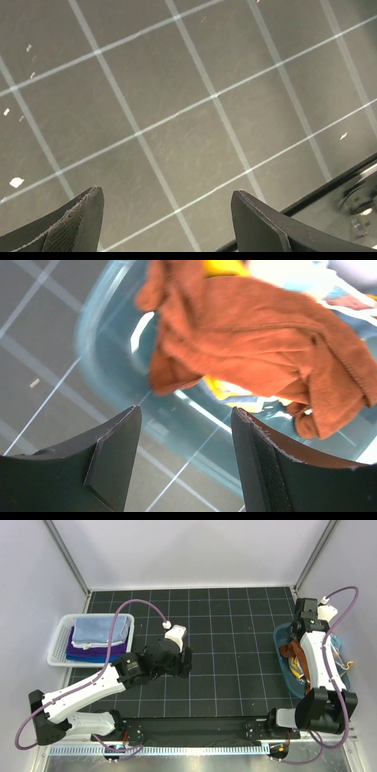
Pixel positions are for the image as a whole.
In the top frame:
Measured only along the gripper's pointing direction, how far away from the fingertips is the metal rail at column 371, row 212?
about 0.121m
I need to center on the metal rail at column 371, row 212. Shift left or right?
right
